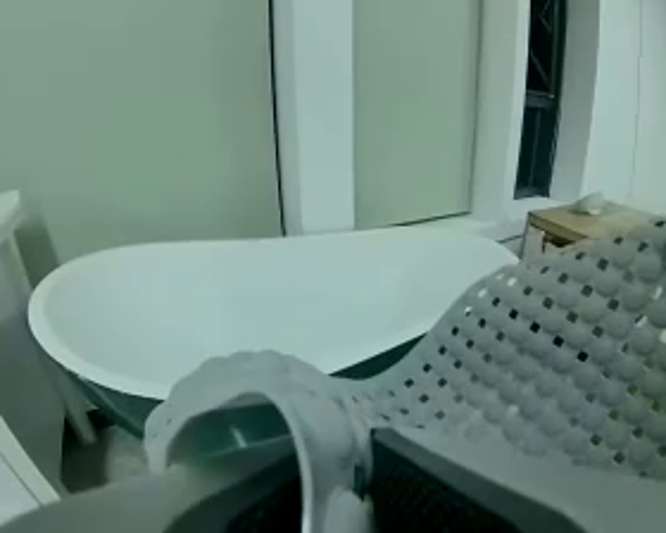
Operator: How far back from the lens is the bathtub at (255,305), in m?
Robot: Depth: 1.013 m.
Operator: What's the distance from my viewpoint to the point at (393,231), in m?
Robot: The depth is 1.200 m.
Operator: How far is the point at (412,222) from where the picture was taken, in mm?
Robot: Estimated at 1490 mm.
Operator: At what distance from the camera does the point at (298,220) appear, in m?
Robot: The camera is 1.146 m from the point at (298,220).
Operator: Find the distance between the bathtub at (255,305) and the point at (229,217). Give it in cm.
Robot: Best guess: 32.4 cm.
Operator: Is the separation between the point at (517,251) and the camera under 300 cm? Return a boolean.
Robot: True
